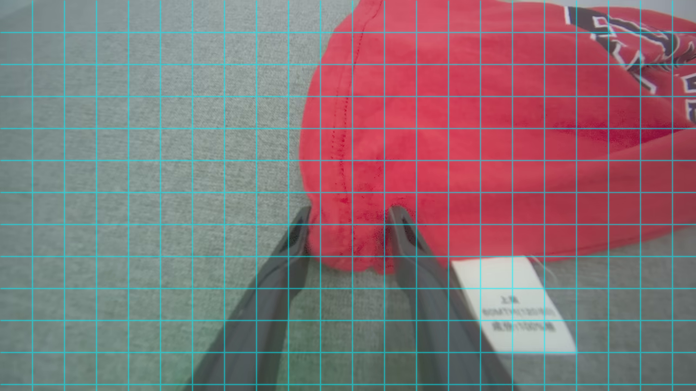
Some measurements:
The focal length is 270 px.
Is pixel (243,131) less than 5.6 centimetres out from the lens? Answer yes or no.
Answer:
No
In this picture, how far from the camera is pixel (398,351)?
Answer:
8.7 centimetres
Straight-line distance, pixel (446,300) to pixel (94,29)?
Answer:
25.2 centimetres
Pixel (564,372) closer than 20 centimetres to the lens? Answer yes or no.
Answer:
Yes
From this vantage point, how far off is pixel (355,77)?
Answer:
13.9 centimetres
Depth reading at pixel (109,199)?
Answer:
10.2 centimetres
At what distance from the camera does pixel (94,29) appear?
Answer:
15.8 centimetres
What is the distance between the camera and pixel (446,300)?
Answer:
6.9 centimetres
